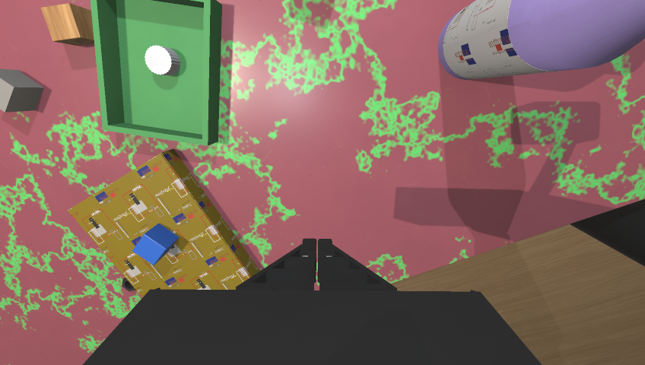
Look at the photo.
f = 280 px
Q: What depth does the camera see the cube at <155, 243> at?
A: Approximately 0.308 m
Q: Distance, the book at <179, 212> to the block at <69, 23>?
A: Approximately 0.207 m
Q: Checking: how far is pixel <392, 224> from my camera right now?
A: Approximately 0.346 m
Q: Along the viewing direction, how far away is the bottle at <538, 36>?
A: Approximately 0.151 m
Q: Determine the distance from the cube at <155, 243> to the tray at <148, 92>.
A: Approximately 0.165 m
